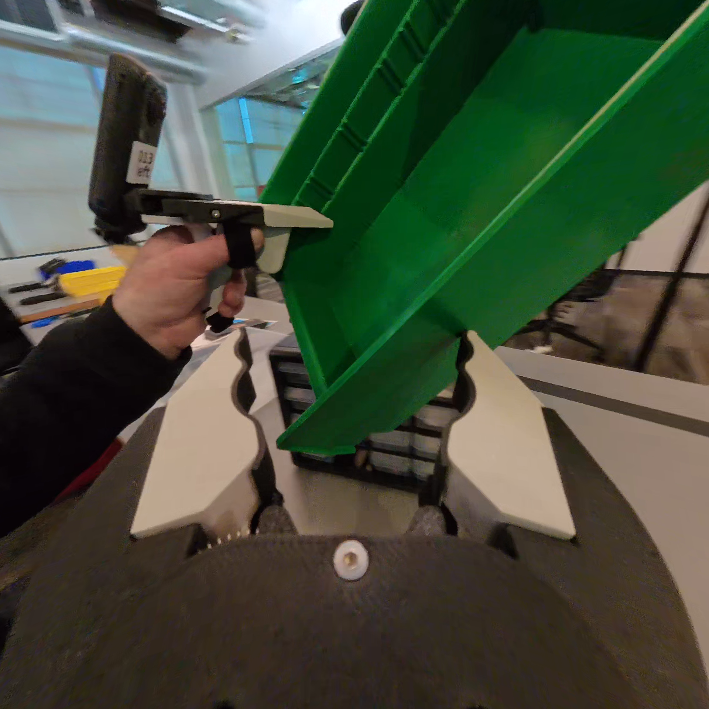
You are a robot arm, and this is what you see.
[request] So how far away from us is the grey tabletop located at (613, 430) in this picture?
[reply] 504 millimeters.
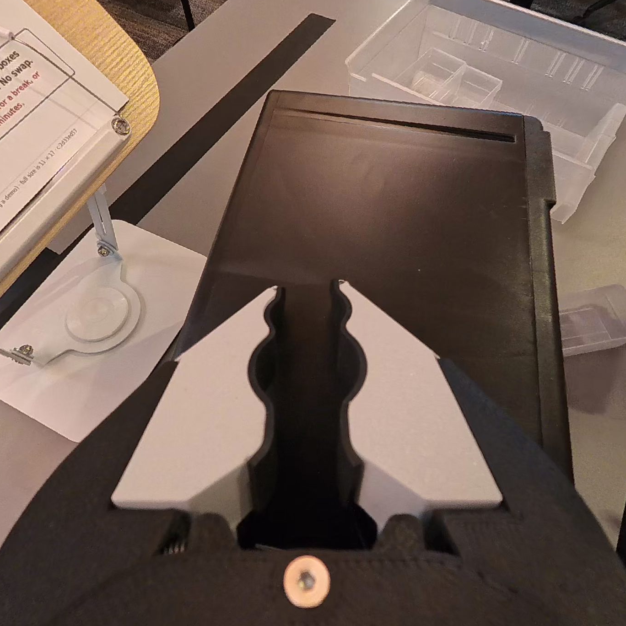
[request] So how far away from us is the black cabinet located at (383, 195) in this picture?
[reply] 189 millimeters.
